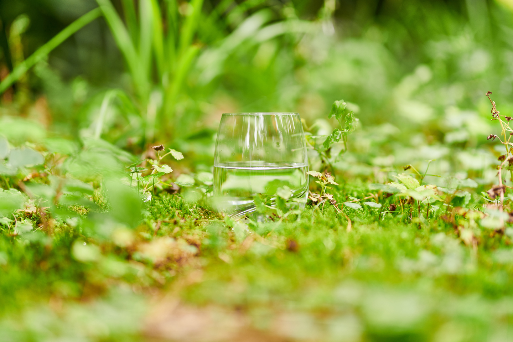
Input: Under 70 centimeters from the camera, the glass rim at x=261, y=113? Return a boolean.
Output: True
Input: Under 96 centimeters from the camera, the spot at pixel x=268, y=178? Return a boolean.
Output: True
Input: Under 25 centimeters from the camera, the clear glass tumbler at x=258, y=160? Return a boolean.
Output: False
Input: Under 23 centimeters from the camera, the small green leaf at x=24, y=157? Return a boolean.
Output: False
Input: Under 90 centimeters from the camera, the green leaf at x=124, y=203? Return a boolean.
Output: True
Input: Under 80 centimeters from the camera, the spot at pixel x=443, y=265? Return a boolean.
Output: True
